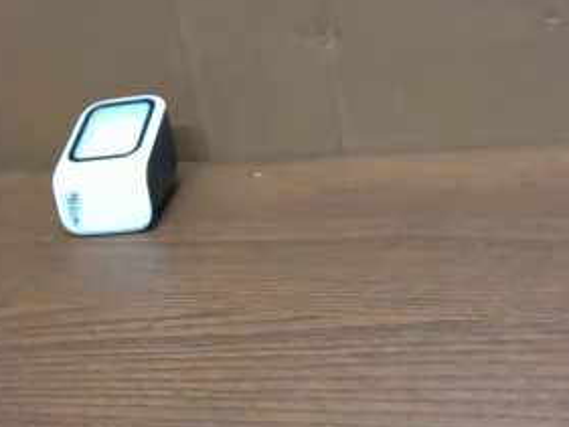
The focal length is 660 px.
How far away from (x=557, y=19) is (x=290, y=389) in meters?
0.383

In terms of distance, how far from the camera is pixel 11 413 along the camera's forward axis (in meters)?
0.397

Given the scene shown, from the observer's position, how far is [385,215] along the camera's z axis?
53.5 cm

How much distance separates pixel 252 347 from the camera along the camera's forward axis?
0.415 metres

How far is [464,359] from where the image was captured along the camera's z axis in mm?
374

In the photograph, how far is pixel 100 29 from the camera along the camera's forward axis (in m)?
0.671

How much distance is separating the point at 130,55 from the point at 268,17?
0.159m

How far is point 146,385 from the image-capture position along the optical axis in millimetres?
399

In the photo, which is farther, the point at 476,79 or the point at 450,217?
the point at 476,79

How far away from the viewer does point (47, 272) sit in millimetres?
548

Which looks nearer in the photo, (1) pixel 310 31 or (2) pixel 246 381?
(2) pixel 246 381

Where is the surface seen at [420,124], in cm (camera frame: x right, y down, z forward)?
(12.8, -8.5, 62.1)

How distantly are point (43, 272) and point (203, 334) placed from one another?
191mm

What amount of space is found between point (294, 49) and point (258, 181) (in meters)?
0.131

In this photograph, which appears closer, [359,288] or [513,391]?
[513,391]

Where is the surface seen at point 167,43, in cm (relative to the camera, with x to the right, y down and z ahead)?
(-11.9, -17.3, 65.7)

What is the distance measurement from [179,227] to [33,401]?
0.213 meters

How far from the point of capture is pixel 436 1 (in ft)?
1.849

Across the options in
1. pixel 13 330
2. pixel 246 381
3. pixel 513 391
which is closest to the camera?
pixel 513 391

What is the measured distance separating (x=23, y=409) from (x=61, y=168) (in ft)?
0.801

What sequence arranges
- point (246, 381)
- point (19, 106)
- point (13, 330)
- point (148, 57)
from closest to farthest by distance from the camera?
point (246, 381) → point (13, 330) → point (148, 57) → point (19, 106)

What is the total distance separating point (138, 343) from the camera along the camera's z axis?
44.0cm

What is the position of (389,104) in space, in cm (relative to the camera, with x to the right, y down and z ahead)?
(9.9, -10.4, 62.1)
